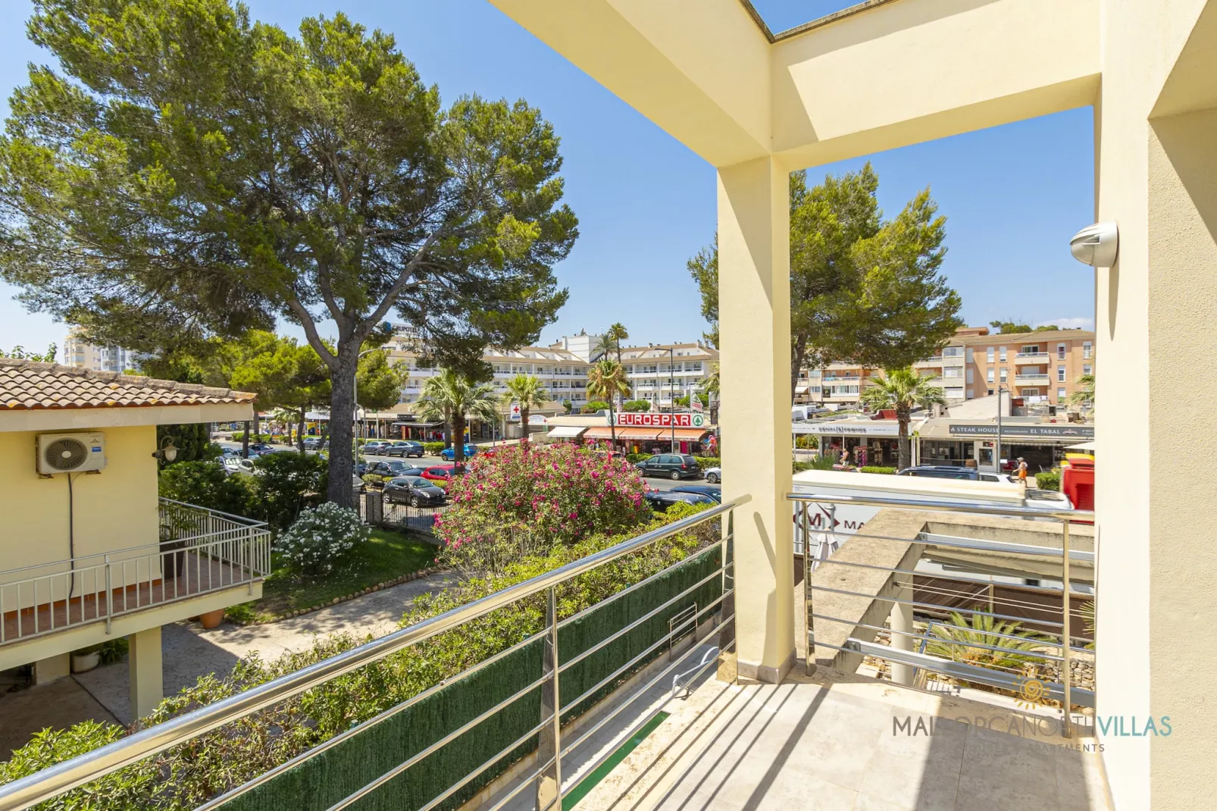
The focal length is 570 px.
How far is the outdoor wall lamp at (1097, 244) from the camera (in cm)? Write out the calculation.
Endpoints: (1069, 244), (1118, 244)
Actual size ≈ 16.2 cm
Size in the image = 1118 - 1069 = 49 px
Depth = focal length × actual size / size in the image = 570 × 16.2 / 49 = 188.4 cm
